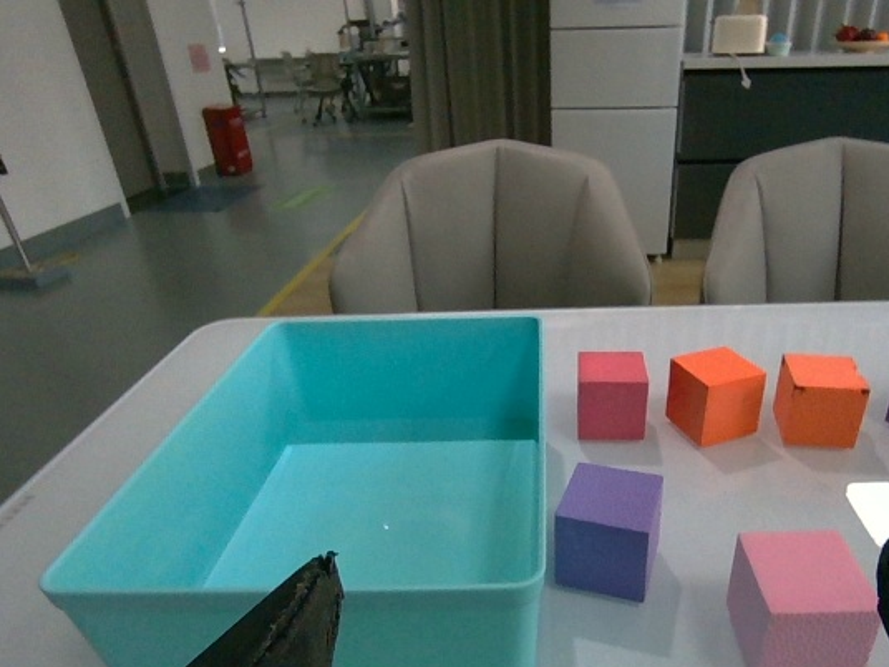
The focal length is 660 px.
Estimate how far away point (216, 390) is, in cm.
46.1
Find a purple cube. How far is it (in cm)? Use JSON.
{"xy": [607, 528], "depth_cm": 38.8}
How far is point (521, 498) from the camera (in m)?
0.509
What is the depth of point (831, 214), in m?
0.999
